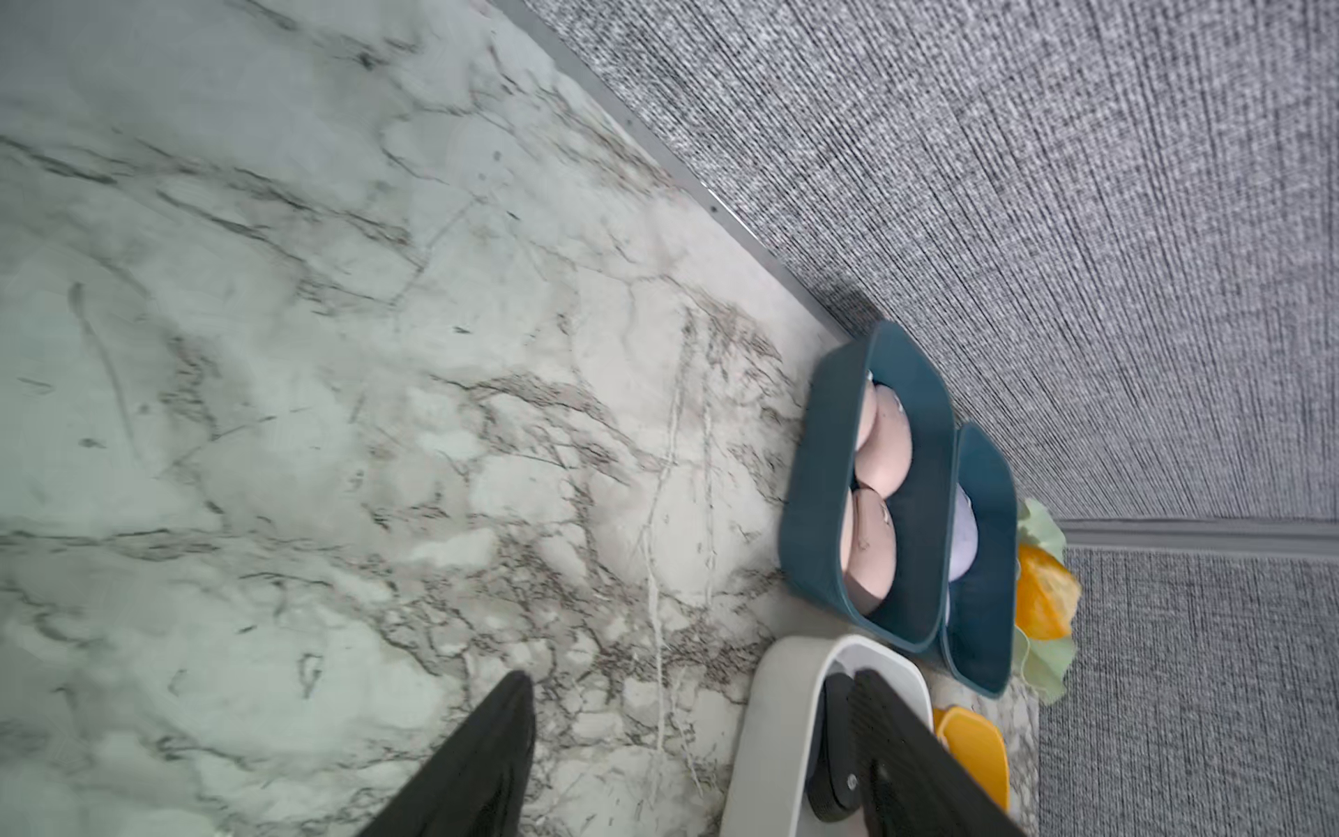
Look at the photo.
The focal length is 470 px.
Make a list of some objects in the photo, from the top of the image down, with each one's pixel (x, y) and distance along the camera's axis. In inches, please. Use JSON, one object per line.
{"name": "pink egg-shaped object", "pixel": [882, 464], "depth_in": 16.9}
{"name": "white oval object", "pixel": [964, 547], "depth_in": 19.6}
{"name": "pink egg-shaped object", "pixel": [869, 575], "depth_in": 15.3}
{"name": "orange plastic package", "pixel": [1048, 596], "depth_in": 21.0}
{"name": "dark blue plastic bin", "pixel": [910, 619], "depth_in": 15.7}
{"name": "dark blue plastic bin", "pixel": [974, 645], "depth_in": 19.4}
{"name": "yellow plastic container", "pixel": [971, 739], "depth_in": 17.5}
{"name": "black computer mouse", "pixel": [833, 789], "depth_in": 13.2}
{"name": "white plastic container", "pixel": [766, 796], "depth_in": 11.0}

